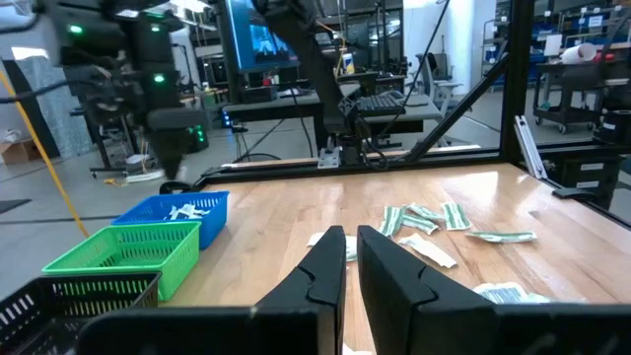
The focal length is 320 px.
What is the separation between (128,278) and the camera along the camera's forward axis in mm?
342

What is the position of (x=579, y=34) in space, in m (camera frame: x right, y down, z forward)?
(2.775, -1.562, 3.358)

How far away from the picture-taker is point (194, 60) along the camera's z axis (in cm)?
377.0

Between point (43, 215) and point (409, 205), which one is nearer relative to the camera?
point (409, 205)

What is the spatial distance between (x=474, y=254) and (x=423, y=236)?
0.074 metres

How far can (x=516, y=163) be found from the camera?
71.0cm

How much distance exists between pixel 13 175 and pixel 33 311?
526.2 cm

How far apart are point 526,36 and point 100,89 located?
73.3 cm

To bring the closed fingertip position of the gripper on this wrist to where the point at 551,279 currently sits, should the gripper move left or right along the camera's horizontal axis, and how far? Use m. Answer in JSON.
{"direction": "right", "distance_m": 0.246}

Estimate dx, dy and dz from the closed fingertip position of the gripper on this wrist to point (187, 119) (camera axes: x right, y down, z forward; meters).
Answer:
(-0.163, -0.091, 0.264)

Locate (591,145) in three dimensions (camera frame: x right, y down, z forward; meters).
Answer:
(0.574, -0.075, 0.665)

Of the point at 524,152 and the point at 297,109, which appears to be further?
the point at 297,109

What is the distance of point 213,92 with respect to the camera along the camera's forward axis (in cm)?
389.4

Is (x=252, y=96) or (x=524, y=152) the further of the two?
(x=252, y=96)

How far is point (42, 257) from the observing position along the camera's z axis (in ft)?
6.567

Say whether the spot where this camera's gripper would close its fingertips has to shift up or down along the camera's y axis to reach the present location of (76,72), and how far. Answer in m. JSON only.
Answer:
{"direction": "up", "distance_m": 0.141}

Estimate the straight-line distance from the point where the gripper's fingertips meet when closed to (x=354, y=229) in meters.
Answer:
0.400

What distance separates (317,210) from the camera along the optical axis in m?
0.587

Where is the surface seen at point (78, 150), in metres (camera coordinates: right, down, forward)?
(-3.021, -0.384, 3.978)

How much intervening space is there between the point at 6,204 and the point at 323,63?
3924 mm

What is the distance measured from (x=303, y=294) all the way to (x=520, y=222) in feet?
1.679

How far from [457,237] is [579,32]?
4.215 metres

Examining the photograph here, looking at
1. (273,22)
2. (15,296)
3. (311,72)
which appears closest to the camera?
(15,296)

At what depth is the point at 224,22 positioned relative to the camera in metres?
1.076

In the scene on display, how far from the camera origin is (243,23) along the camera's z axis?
112.0cm

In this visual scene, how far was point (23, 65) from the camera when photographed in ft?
11.268

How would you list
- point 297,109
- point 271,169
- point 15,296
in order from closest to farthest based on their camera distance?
point 15,296 → point 271,169 → point 297,109
